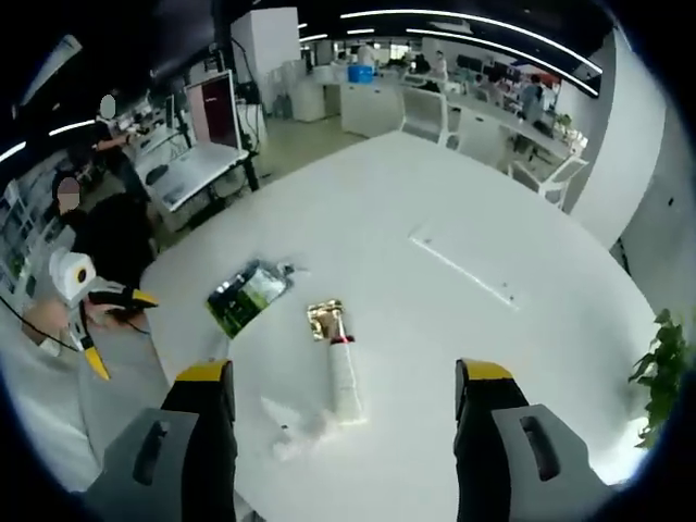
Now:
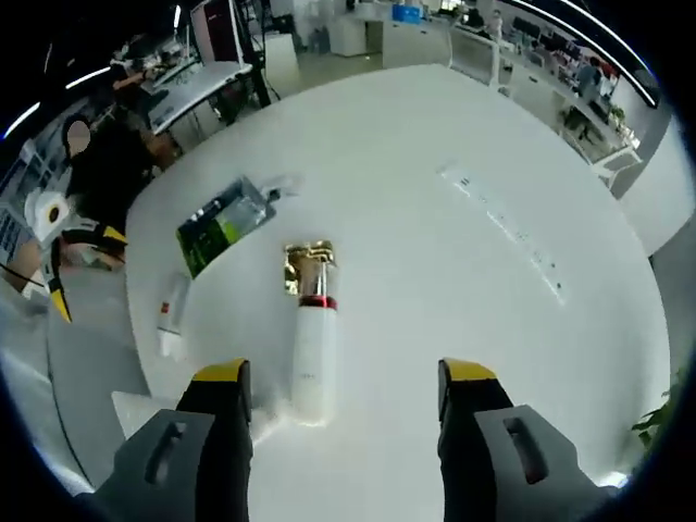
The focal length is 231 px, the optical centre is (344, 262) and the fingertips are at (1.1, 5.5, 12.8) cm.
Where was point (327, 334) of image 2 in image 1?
[353, 361]
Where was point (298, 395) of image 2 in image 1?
[339, 404]
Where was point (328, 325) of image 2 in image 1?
[352, 355]
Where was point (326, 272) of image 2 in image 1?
[342, 320]
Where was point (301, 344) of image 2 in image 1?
[334, 370]
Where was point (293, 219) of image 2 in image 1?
[308, 287]
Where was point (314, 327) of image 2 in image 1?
[341, 357]
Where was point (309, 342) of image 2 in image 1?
[339, 367]
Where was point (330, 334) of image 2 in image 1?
[353, 360]
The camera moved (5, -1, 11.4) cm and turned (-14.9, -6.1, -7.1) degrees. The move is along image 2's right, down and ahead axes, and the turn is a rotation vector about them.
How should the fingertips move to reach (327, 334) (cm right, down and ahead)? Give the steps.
In image 1: (353, 361)
Lens distortion: small
Without the rotation = (353, 361) rotated by (14.9, 6.1, 7.1) degrees = (368, 298)
Parallax in x = 368 - 327 = 41 px
Pixels from centre = 368 - 344 = 24 px
Depth = (focal length * move right - pixels from centre * move ahead) / parallax = (231 * 5 - 24 * 11.4) / 41 = (1155 - 273.6) / 41 = 881.4 / 41 = 21.5 cm
Right of the camera: about -1.6 cm
Down from the camera: about 7.0 cm
Offset = (right, down, depth) - fingertips = (-1.6, 7.0, 21.5) - (1.1, 5.5, 12.8) = (-2.7, 1.5, 8.7) cm
Is that point where the fingertips would close? no
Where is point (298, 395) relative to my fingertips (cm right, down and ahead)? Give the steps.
In image 1: (339, 404)
Lens distortion: too large to triangulate
Estimated depth: about 18.3 cm
Right of the camera: about -4.2 cm
Down from the camera: about 12.2 cm
Offset = (right, down, depth) - fingertips = (-4.2, 12.2, 18.3) - (1.1, 5.5, 12.8) = (-5.3, 6.7, 5.5) cm
Is that point where the fingertips would close? no
